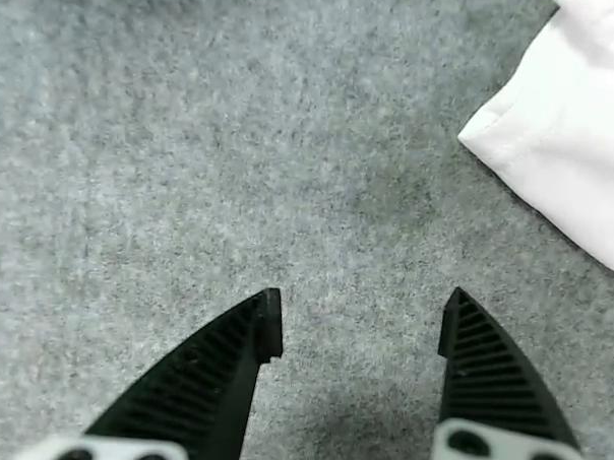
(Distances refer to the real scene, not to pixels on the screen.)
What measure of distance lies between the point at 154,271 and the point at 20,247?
4.9 centimetres

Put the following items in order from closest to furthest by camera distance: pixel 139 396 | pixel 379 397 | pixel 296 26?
pixel 139 396 < pixel 296 26 < pixel 379 397

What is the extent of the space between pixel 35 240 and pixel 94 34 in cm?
7.7

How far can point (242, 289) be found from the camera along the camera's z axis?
179 mm

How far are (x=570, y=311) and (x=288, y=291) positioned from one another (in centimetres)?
11.3

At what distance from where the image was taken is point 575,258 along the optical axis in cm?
18.2

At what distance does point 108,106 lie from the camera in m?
0.159

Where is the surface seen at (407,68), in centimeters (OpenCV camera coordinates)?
(3.4, -5.5, 15.9)

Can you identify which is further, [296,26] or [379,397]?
[379,397]

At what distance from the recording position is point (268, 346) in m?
0.122

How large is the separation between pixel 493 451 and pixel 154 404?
0.193 ft

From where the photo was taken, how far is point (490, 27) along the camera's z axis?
15.7 cm

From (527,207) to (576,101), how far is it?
0.040m

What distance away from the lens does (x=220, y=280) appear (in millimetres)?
178

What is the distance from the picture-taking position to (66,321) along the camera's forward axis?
180 millimetres

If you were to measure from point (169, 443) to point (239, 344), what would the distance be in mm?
33

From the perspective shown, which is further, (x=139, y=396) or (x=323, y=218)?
(x=323, y=218)

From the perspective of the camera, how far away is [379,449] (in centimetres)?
20.0

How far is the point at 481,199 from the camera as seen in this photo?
0.173m

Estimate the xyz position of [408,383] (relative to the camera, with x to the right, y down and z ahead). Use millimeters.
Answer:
(42, 63, 192)

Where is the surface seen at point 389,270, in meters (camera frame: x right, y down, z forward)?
(0.032, 0.016, 0.179)

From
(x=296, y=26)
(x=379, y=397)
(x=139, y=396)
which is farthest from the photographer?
(x=379, y=397)

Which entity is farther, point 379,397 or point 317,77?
point 379,397
